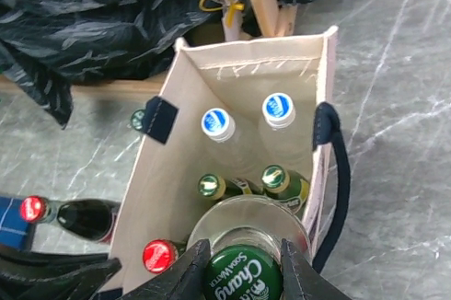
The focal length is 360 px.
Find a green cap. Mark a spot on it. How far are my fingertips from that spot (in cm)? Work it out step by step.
Where the fingertips would meet: at (244, 248), depth ≈ 14.9 cm
Green cap: at (251, 269), depth ≈ 10.7 cm
Ahead = object depth - fingertip depth = 10.7 - 14.9 = -4.2 cm
Right of the fingertips ≈ 0.4 cm
Down from the fingertips ≈ 0.1 cm
Total distance = sqrt(ahead^2 + right^2 + down^2) = sqrt((-4.2)^2 + 0.4^2 + 0.1^2) = 4.2 cm
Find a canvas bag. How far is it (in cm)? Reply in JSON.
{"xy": [230, 76], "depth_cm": 37.5}
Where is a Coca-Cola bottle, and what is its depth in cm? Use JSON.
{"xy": [87, 218], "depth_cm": 42.9}
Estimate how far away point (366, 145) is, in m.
0.544
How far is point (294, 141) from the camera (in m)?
0.407
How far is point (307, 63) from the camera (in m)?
0.333
